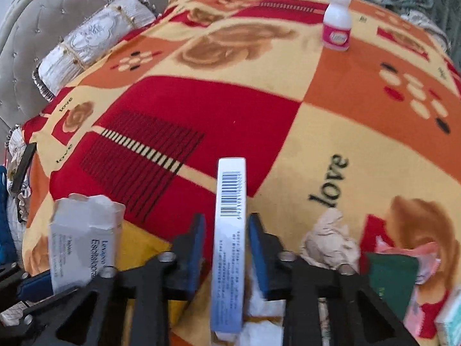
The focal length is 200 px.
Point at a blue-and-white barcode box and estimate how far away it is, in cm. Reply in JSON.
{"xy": [229, 243], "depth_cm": 10.0}
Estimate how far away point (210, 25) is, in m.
0.498
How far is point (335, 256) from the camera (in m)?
0.097
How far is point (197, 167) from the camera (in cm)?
18.6
